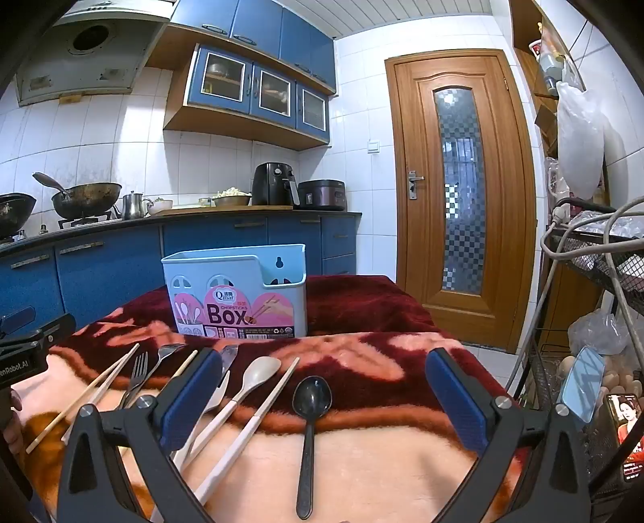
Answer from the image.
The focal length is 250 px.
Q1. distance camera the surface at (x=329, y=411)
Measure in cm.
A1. roughly 16.6cm

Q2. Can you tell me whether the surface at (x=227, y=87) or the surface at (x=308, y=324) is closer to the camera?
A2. the surface at (x=308, y=324)

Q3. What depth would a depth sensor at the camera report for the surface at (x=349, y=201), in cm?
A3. roughly 163.6cm

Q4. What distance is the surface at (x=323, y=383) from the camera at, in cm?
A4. roughly 18.2cm

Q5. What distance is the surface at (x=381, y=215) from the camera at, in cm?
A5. roughly 152.2cm

